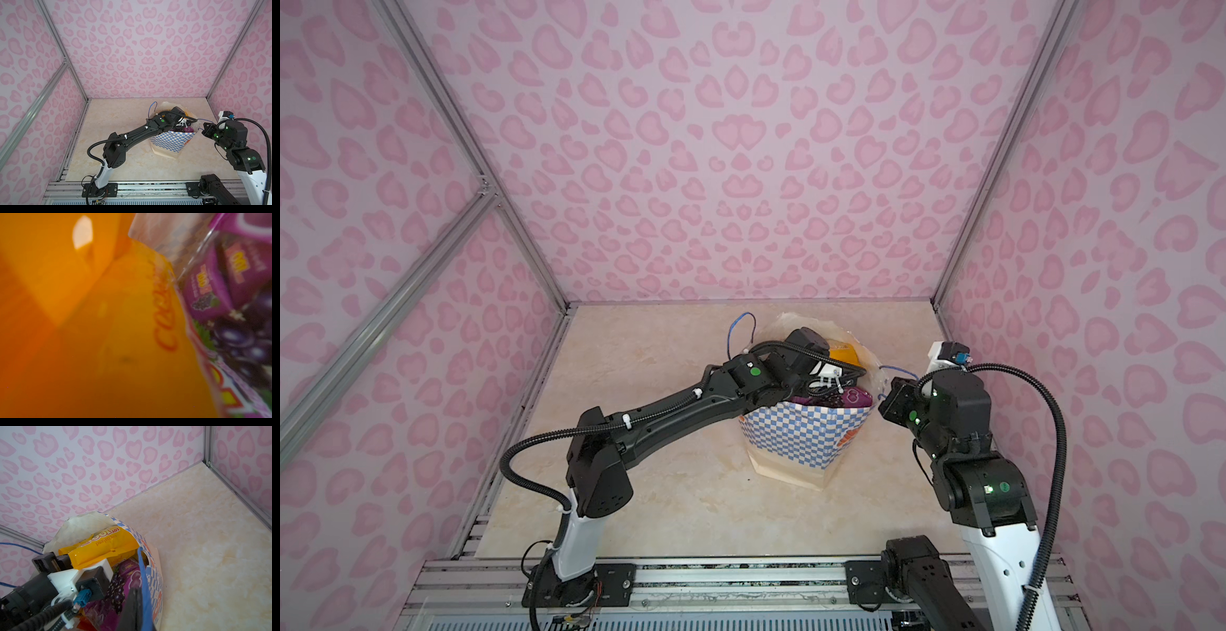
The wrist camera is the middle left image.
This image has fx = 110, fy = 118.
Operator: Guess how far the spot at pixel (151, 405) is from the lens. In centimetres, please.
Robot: 3.4 cm
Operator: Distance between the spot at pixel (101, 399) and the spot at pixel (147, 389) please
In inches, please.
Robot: 0.5 in
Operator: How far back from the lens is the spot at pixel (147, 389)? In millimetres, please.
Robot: 35 mm
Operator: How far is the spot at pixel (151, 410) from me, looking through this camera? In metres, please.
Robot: 0.033 m
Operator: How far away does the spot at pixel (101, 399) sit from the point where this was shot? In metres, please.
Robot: 0.031 m
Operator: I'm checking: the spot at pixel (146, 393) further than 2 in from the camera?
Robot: nope
